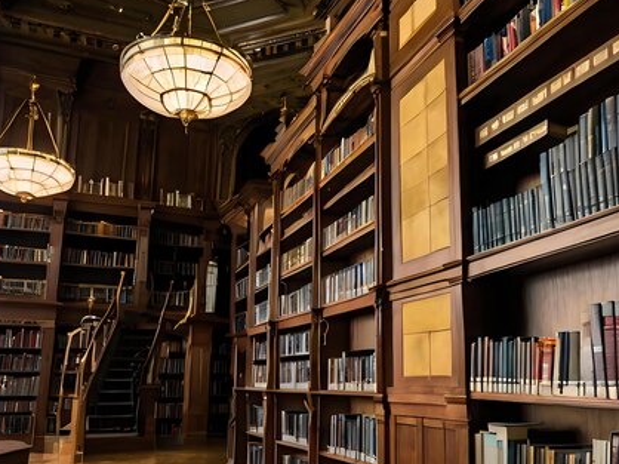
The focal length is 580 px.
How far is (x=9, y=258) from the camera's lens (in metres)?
8.79

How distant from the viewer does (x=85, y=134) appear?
34.1 ft

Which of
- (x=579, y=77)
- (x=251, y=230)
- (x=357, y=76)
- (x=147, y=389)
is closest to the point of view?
(x=579, y=77)

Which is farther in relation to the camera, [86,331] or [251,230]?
[86,331]

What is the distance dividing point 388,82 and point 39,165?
16.9ft

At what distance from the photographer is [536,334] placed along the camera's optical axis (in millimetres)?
2743

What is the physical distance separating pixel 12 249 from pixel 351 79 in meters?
6.50

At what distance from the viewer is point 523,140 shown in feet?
8.86

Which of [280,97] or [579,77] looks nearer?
[579,77]

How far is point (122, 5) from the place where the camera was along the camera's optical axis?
9819mm

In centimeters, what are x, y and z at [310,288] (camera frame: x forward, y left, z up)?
(494, -1, -49)

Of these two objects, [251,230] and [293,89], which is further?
[293,89]

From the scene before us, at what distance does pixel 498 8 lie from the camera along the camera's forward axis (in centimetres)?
303

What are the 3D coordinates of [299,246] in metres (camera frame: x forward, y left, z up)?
(5.55, 0.09, -0.15)

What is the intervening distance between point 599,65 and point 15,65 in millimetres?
10015

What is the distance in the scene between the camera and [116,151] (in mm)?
10512

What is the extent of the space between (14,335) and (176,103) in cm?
556

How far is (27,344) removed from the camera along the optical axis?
852 cm

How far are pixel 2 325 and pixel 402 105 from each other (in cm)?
733

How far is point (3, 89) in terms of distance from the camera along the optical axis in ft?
31.9

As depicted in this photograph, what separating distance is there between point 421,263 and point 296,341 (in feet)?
7.59

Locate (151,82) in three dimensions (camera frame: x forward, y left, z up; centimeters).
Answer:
(478, 130, 122)

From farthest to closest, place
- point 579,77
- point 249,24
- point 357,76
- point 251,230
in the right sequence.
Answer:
point 249,24
point 251,230
point 357,76
point 579,77
